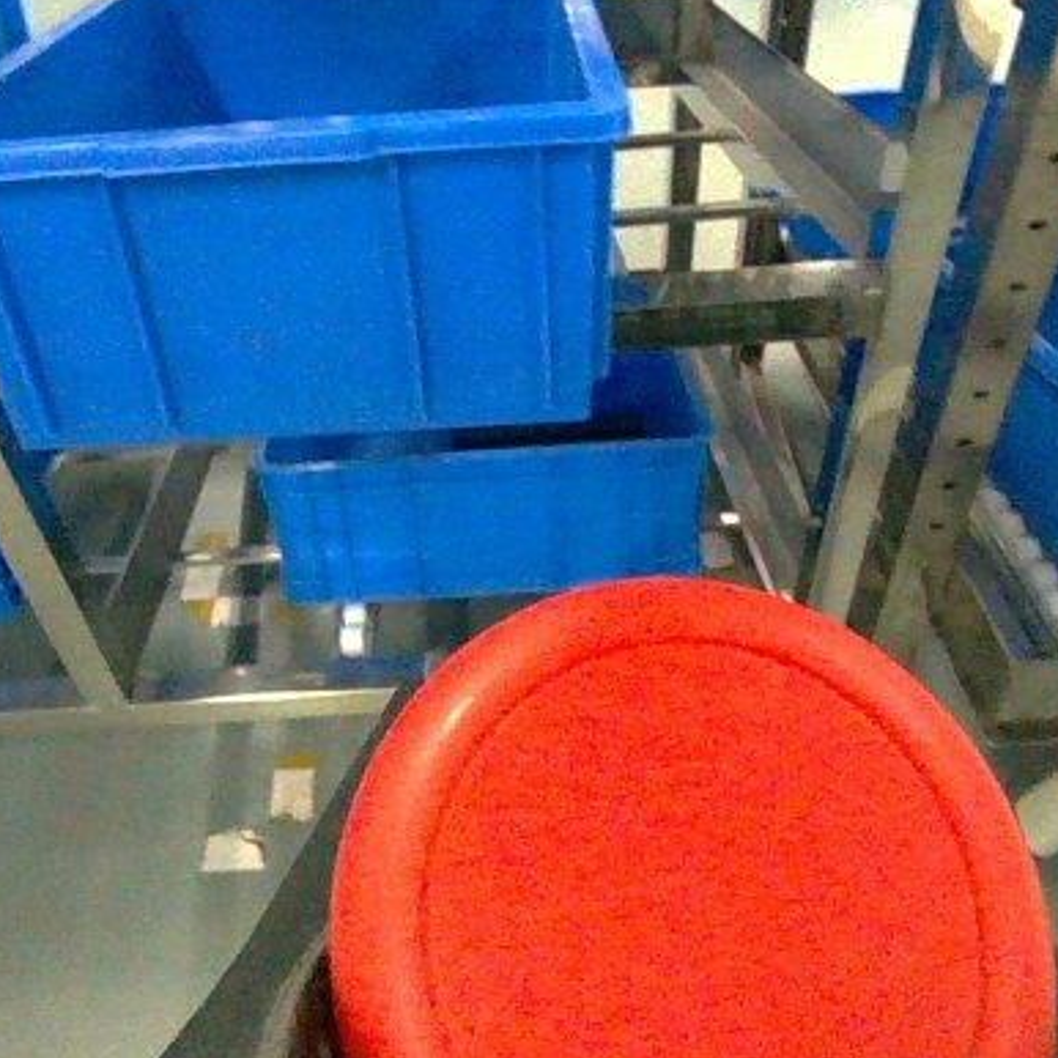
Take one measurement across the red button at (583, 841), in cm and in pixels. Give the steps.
True span: about 4.1 cm
Endpoints: (343, 841), (1023, 841)
Span in pixels = 1023 - 343 = 680 px
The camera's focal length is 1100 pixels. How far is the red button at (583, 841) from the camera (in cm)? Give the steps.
Depth = focal length * true span / span in pixels = 1100 * 4.1 / 680 = 6.6 cm
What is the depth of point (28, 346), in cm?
56.2
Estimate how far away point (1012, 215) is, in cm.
72.7
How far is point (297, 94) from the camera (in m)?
0.951
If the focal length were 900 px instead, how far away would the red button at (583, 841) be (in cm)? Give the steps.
Depth = focal length * true span / span in pixels = 900 * 4.1 / 680 = 5.4 cm
